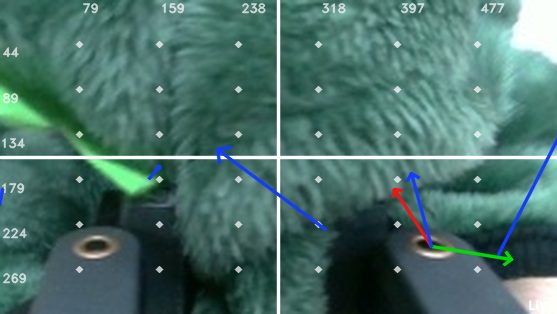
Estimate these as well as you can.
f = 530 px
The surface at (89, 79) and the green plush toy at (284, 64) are 27 mm apart.
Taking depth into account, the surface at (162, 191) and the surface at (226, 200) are 12 mm apart.
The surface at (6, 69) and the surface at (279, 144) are 41 mm apart.
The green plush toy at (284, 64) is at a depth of 73 mm.
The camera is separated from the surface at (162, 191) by 80 mm.
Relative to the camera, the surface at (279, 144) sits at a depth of 74 mm.
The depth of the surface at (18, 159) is 88 mm.
